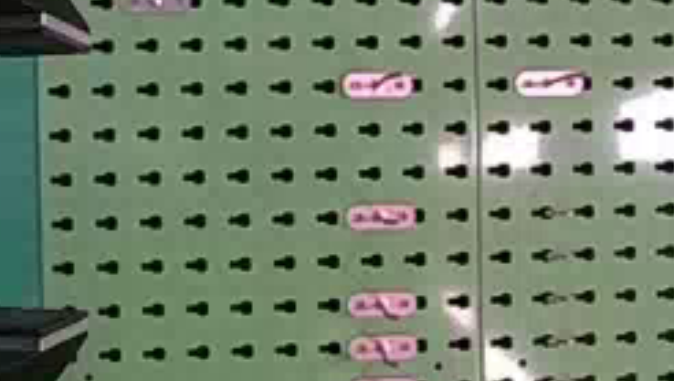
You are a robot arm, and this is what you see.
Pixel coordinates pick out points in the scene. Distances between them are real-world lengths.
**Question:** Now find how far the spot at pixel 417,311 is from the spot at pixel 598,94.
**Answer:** 36.3 centimeters

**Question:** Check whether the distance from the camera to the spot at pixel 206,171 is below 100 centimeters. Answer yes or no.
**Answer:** Yes

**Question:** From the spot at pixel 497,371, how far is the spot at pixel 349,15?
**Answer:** 49.1 centimeters

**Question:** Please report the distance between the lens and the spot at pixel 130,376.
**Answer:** 74.6 centimeters

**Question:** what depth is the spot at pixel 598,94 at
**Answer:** 75.4 centimeters

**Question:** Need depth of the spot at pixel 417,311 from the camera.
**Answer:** 77.3 centimeters

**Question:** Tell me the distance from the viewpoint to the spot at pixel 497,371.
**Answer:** 76.1 centimeters

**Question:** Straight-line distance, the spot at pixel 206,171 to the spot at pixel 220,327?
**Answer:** 19.7 centimeters

